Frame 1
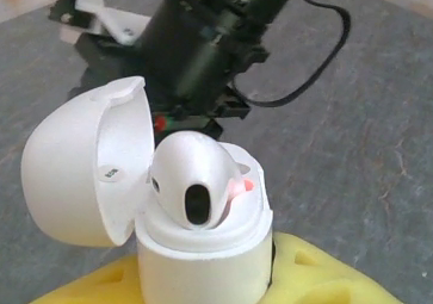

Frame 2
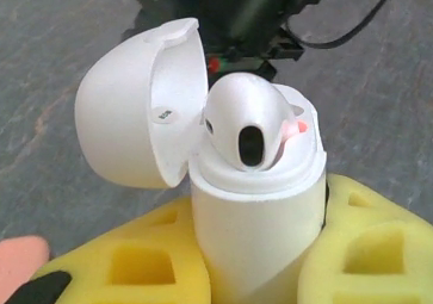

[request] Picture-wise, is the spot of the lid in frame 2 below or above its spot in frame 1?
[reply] Above
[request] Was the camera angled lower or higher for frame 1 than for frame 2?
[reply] Higher
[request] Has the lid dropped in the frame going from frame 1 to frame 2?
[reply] No
